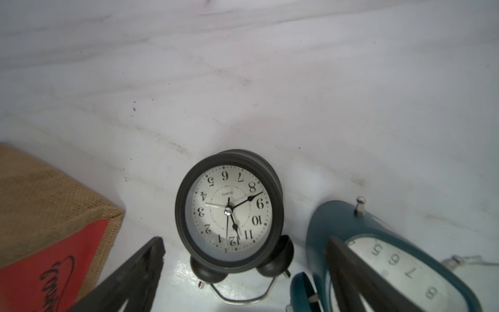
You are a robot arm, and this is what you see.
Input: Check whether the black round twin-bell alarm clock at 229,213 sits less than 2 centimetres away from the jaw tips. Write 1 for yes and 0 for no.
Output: 0
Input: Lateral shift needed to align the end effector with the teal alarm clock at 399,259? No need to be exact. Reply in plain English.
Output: Close to 10 centimetres to the right.
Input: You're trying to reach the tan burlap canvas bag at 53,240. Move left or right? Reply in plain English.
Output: Left, no doubt.
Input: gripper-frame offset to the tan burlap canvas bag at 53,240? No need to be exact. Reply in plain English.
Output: Go 15 centimetres to the left, 3 centimetres down and 3 centimetres forward.
